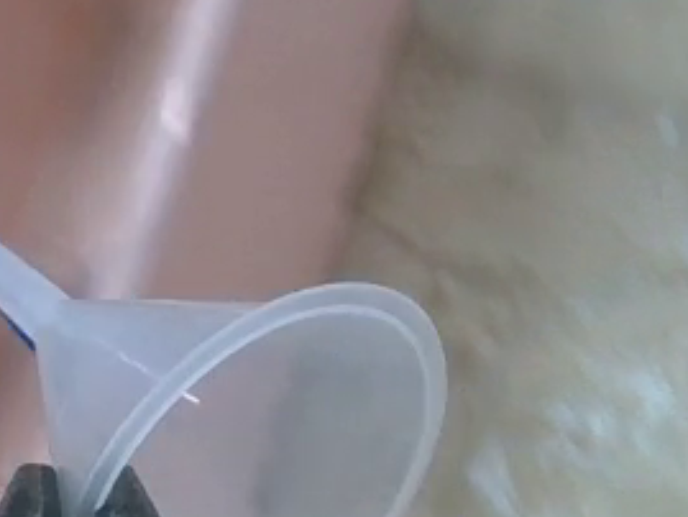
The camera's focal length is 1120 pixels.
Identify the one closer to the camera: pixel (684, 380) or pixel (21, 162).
Pixel (684, 380).
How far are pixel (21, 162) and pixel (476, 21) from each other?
~214 mm.
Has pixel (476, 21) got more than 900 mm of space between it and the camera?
No.
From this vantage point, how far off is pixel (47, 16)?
~520 mm.
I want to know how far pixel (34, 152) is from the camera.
~524 mm.
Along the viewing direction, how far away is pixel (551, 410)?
~390 mm.
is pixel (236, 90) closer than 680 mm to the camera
Yes.
